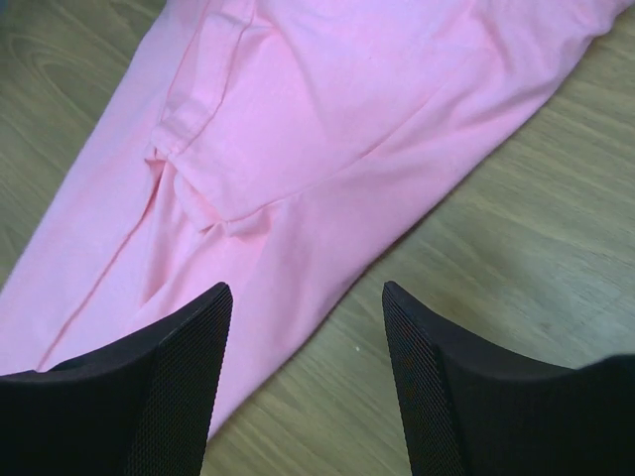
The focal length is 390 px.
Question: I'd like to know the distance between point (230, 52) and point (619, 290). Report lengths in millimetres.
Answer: 266 mm

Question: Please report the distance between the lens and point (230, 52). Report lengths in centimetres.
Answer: 26.7 cm

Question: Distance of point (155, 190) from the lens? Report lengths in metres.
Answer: 0.291 m

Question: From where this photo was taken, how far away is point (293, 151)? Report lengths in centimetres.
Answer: 24.5 cm

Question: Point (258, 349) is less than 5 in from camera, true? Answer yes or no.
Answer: no

